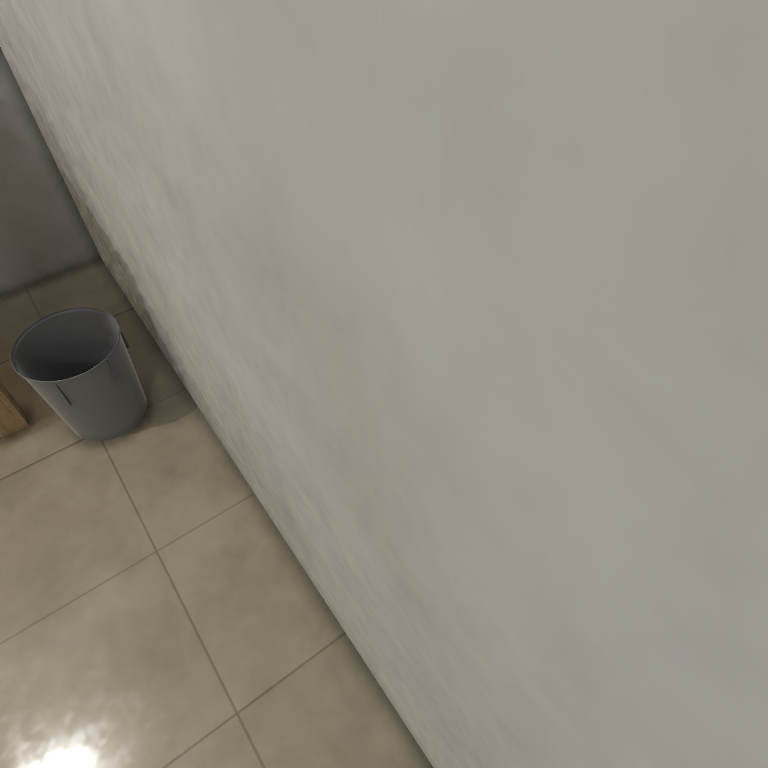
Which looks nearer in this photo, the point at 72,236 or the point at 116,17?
the point at 116,17

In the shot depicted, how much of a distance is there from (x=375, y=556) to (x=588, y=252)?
0.508m

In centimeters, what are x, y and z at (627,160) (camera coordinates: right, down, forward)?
(6.7, -6.1, 15.5)

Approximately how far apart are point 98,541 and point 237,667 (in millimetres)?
447

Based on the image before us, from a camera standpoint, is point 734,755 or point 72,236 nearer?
point 734,755

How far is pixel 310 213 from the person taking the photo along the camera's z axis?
0.344 meters

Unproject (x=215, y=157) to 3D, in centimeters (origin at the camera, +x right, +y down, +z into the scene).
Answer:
(-13.1, -17.7, 44.2)

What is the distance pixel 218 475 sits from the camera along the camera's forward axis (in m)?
1.408

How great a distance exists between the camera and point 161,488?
1.385 meters

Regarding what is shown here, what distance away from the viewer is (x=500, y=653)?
433 millimetres

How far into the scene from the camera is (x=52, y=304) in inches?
70.58

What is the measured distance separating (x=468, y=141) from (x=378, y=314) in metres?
0.141

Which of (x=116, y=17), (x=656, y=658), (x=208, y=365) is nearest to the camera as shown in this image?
(x=656, y=658)

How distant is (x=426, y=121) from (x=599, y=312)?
0.322ft

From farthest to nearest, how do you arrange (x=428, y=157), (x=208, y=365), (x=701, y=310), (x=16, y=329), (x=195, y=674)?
(x=16, y=329) > (x=195, y=674) > (x=208, y=365) > (x=428, y=157) > (x=701, y=310)

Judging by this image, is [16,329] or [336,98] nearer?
[336,98]

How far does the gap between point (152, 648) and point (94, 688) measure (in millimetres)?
119

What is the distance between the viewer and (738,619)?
0.203 m

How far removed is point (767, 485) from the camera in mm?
167

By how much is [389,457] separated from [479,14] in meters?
0.311

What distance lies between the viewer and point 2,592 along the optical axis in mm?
1225

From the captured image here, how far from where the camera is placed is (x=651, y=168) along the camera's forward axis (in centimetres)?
15.0

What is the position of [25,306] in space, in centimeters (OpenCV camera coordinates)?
(-112.8, -24.4, 178.7)
